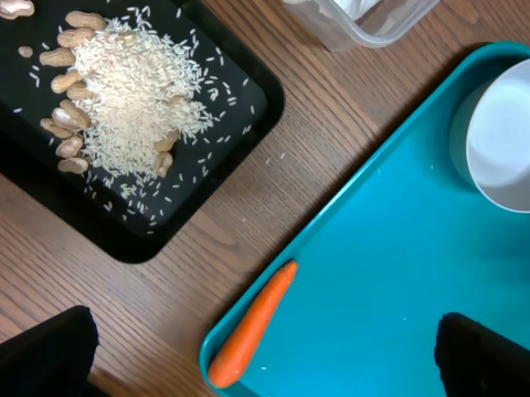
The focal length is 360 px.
To decrease the distance from the carrot at (230, 363), which vertical direction in the image should the gripper take?
[A] down
[B] up
Answer: [A]
Please indicate whether the robot's gripper is to the left or right of the carrot at (230, 363) in the image.
[A] right
[B] left
Answer: [A]
Would the gripper fingertips overshoot the carrot at (230, 363) given a forward move of 32 cm?
[A] Yes
[B] No
Answer: [A]
